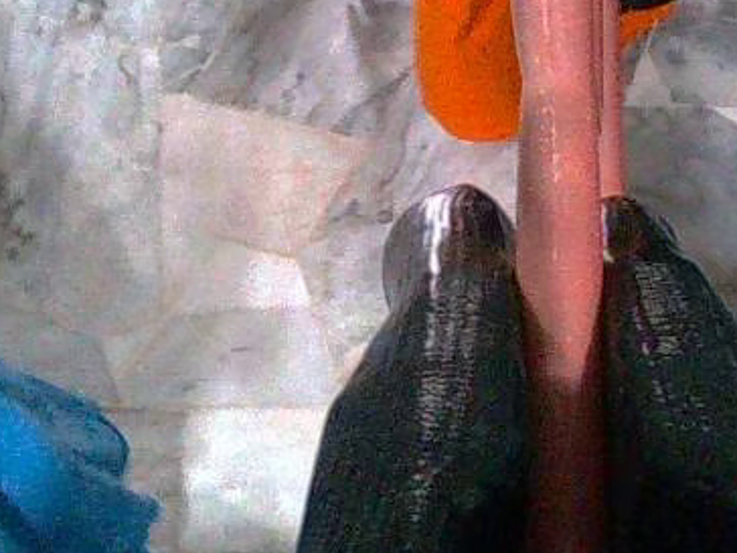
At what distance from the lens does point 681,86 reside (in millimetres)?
1025

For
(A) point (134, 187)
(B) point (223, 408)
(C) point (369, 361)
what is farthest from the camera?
(A) point (134, 187)

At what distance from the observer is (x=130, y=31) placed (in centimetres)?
126.4

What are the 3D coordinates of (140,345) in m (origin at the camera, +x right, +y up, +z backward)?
(-0.243, -0.072, -0.939)

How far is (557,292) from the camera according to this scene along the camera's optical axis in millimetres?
72

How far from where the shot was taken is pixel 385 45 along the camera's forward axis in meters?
1.15

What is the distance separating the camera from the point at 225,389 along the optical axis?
89.3 centimetres

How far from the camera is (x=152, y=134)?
1122mm

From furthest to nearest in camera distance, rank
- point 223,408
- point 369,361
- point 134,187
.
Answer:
point 134,187
point 223,408
point 369,361

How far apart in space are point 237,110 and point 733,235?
660 mm

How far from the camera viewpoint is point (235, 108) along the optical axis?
112.6 centimetres

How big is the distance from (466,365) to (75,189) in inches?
43.10

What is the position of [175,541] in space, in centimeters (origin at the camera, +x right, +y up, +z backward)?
(-17.8, -24.7, -82.4)

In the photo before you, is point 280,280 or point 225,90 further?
point 225,90

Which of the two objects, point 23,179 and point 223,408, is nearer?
point 223,408

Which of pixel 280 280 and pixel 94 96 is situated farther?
pixel 94 96

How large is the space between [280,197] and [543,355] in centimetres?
96.2

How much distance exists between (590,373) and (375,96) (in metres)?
1.05

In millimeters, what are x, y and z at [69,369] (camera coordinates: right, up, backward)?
(-316, -97, -939)

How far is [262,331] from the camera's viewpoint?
0.92 m

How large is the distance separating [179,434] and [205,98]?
48.8cm

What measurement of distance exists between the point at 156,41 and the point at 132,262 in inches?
16.03

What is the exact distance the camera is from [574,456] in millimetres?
67
